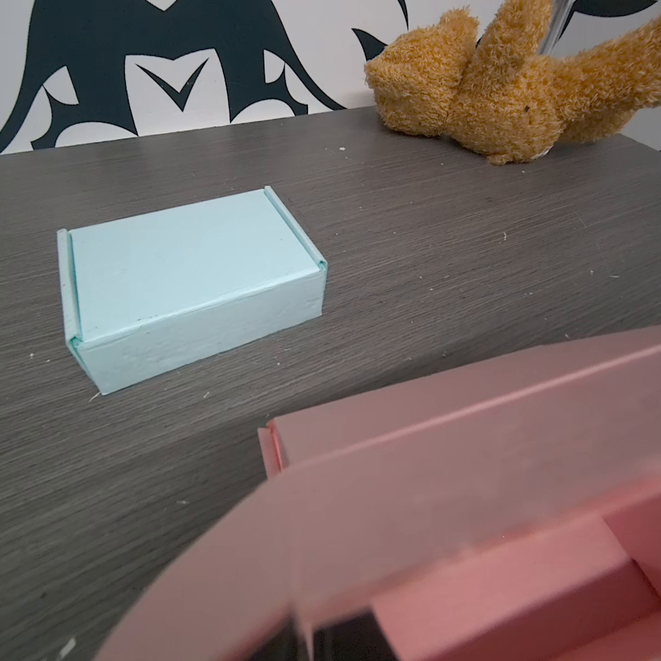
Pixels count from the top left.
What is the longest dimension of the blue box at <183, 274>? In the real world, the longest dimension of the blue box at <183, 274> is about 15.4 cm.
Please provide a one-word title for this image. Boxes
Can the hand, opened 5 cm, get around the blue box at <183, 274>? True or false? false
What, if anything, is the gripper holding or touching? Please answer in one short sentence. The gripper appears to be holding an open pink box.
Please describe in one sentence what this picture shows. A closed light blue box rests on a dark wood-grain surface, with an open pink box in the foreground and a fuzzy golden-brown plush toy near a black-and-white patterned wall.
